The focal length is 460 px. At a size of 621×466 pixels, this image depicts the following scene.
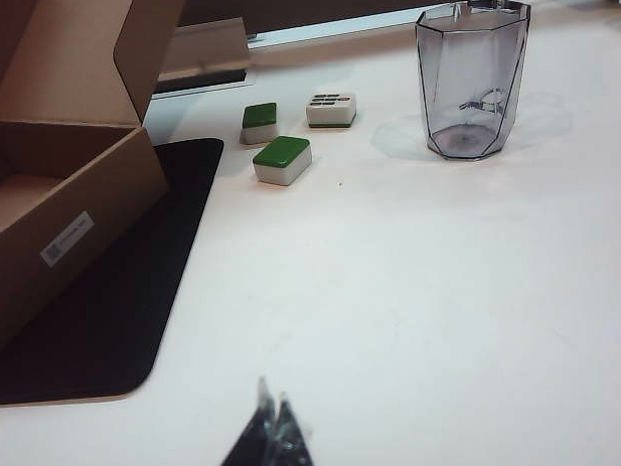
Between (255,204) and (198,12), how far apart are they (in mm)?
432

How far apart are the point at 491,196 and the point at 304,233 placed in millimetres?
137

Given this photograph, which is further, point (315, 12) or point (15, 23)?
point (315, 12)

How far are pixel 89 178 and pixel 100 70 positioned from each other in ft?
0.47

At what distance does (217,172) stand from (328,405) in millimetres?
255

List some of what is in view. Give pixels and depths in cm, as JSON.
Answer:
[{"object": "green-topped tiles", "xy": [282, 159], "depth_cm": 37.4}]

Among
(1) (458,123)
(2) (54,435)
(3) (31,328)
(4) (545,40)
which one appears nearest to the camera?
(2) (54,435)

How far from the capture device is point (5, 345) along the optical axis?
0.907 feet

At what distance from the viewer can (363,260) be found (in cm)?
29.5

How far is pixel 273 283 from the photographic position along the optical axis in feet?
0.95

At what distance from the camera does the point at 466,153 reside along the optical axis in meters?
0.36

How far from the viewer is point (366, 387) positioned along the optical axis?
0.22 m

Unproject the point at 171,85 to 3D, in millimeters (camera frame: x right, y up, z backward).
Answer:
(-186, 199, -618)

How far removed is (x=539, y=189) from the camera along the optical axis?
32.4 cm

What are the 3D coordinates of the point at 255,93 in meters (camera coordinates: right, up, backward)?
(-0.067, 0.169, -0.555)

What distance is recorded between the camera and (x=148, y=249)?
334mm

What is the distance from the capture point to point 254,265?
0.31m

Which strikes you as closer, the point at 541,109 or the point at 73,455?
the point at 73,455
